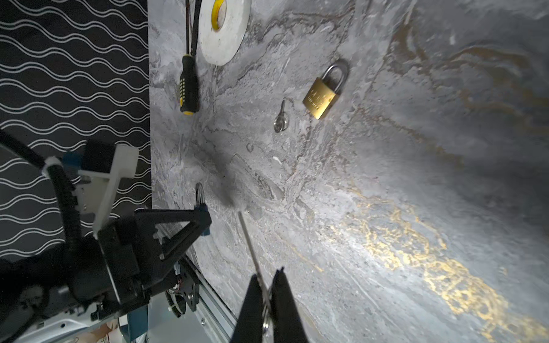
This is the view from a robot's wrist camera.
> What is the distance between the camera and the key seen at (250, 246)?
0.265 m.
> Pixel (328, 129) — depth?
0.183 m.
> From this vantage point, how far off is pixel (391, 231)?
0.153 m.
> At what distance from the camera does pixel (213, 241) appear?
0.351 m.
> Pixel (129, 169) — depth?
0.215 m.
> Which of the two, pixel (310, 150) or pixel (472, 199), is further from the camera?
Pixel (310, 150).
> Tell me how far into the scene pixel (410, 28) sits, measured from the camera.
0.135 m.
